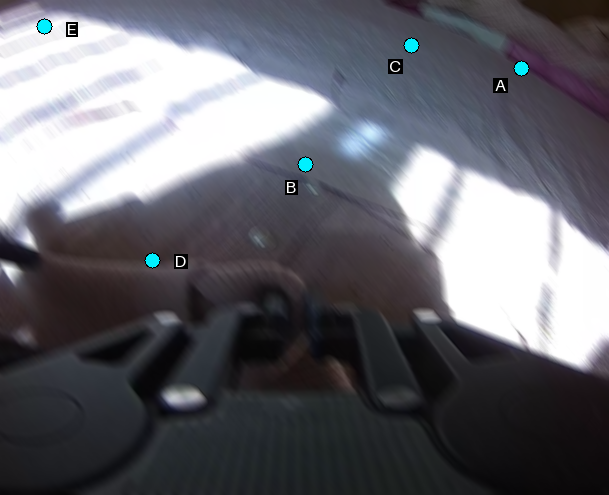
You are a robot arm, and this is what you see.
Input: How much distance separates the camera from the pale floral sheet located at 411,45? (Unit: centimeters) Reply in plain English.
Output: Looking through the camera, the pale floral sheet located at 411,45 is about 63 centimetres away.
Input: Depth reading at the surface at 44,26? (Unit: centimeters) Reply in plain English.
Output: By my estimate, the surface at 44,26 is 41 centimetres from the camera.
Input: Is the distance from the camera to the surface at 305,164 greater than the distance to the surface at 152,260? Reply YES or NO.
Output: YES
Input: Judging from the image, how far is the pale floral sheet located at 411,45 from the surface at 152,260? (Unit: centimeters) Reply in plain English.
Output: In the real scene, the pale floral sheet located at 411,45 and the surface at 152,260 are separated by 66 centimetres, point to point.
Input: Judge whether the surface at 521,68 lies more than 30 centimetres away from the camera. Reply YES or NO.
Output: YES
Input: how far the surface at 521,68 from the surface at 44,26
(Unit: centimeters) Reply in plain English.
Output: The actual distance between the surface at 521,68 and the surface at 44,26 is close to 112 centimetres.
